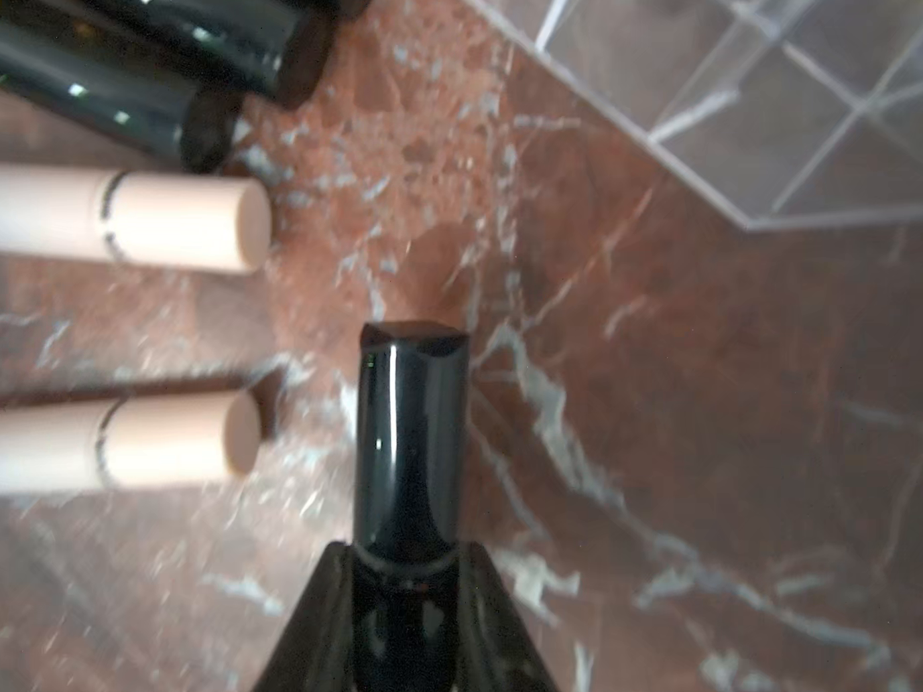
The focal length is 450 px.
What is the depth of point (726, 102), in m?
0.093
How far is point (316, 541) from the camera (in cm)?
11.4
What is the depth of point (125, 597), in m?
0.122
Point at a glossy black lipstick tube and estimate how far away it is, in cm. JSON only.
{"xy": [92, 74], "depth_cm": 9.0}
